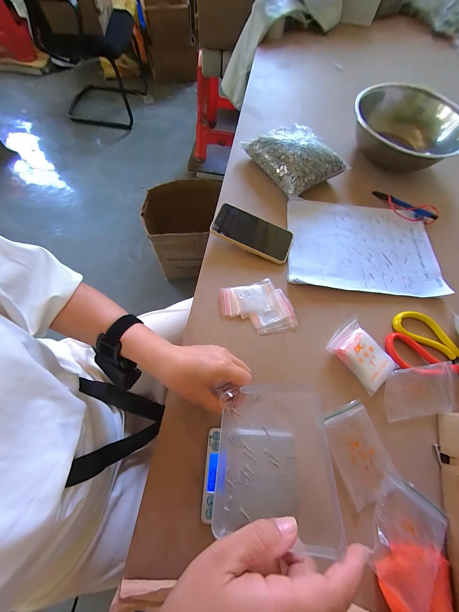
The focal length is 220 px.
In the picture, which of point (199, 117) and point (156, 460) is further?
point (199, 117)

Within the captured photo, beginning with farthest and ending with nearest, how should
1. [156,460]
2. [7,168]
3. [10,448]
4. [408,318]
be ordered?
[7,168]
[408,318]
[156,460]
[10,448]

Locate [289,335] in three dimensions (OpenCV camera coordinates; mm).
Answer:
(105, 52, 376)

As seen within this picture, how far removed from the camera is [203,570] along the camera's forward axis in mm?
156

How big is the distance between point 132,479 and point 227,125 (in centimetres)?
205.7

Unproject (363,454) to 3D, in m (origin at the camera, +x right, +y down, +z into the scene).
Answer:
(0.189, 0.209, 0.305)

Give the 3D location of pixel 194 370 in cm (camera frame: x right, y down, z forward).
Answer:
(-4.2, 8.0, 26.4)

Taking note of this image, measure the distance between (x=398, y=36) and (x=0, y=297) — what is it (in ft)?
4.356

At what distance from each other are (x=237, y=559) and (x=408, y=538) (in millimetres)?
280

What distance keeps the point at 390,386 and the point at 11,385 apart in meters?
0.477

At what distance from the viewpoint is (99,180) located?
1.486 m

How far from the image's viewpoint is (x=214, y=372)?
0.863 feet

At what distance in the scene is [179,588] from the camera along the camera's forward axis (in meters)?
0.155

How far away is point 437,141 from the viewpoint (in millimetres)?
508

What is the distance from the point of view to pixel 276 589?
0.142m

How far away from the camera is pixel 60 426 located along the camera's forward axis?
0.756 ft

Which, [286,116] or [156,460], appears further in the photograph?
[286,116]

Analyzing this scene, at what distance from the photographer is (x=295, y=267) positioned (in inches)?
16.41

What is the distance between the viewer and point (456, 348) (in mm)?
370

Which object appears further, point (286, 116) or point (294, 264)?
point (286, 116)

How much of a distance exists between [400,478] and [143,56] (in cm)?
270.0

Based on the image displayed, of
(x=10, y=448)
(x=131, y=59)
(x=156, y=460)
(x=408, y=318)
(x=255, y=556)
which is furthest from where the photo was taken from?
(x=131, y=59)

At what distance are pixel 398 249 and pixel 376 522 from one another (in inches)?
17.87
